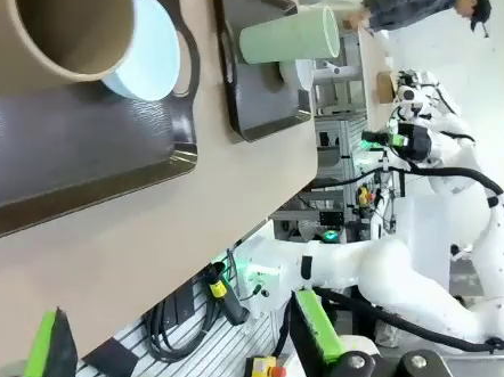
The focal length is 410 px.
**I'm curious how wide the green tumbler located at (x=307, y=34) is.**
73mm

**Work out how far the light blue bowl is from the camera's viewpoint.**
403mm

